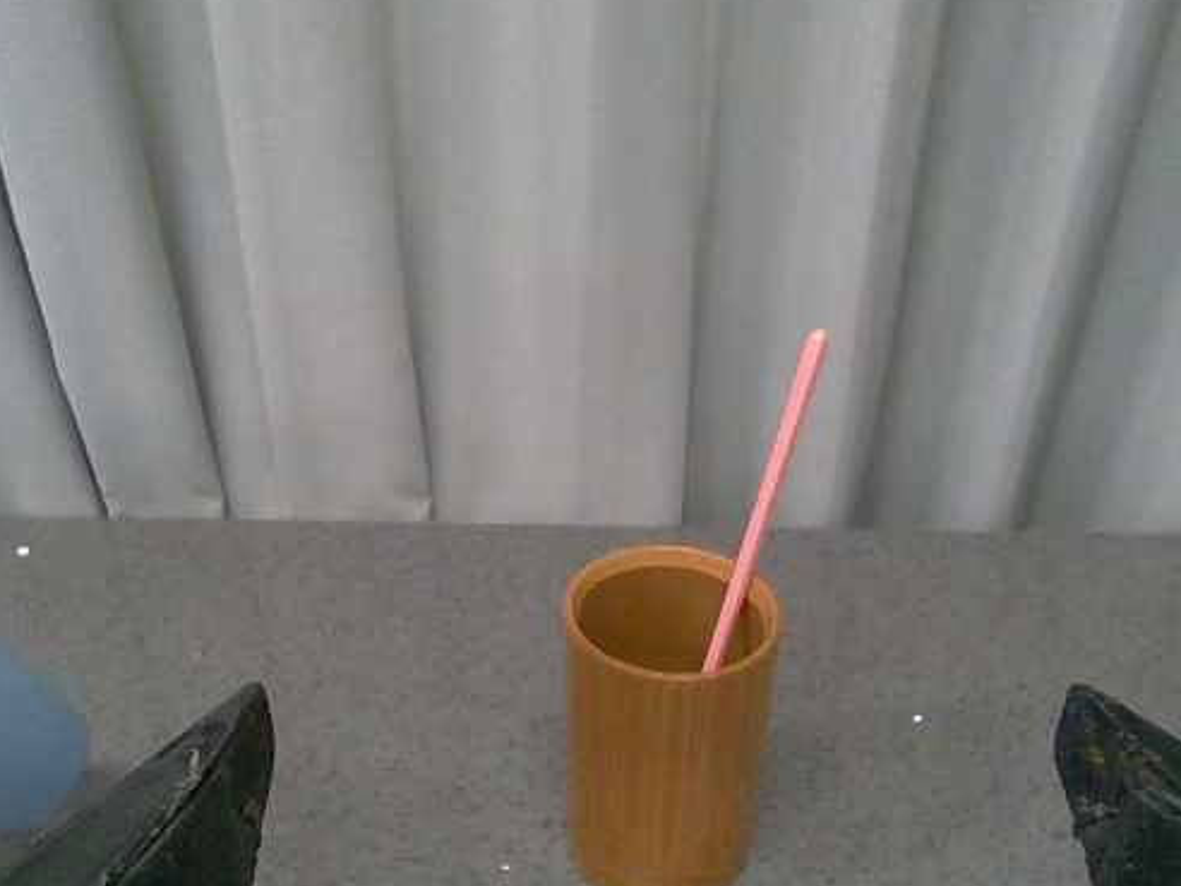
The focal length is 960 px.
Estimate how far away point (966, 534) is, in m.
0.641
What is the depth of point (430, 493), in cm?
67.1
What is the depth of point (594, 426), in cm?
60.5
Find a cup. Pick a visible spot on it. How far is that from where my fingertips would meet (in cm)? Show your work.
Where the fingertips would meet: pixel (641, 709), depth: about 10.0 cm
Cup: pixel (666, 740), depth: about 34.5 cm
Ahead = object depth - fingertip depth = 34.5 - 10.0 = 24.5 cm
Right of the fingertips: about 2.8 cm
Down from the fingertips: about 6.6 cm
Distance = sqrt(ahead^2 + right^2 + down^2) = sqrt(24.5^2 + 2.8^2 + 6.6^2) = 25.5 cm
